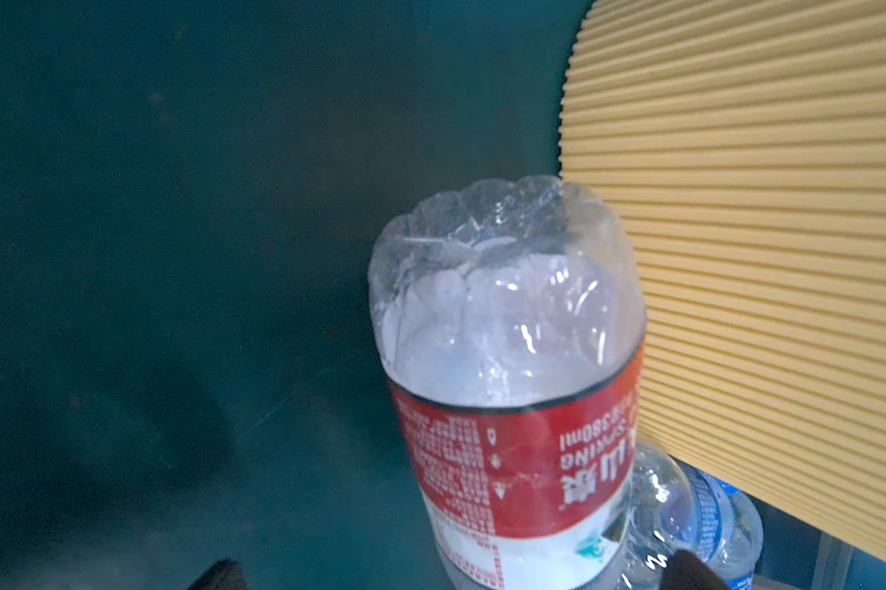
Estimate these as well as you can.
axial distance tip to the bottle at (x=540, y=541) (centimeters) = 1.1
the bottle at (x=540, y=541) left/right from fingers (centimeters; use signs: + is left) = -2.3
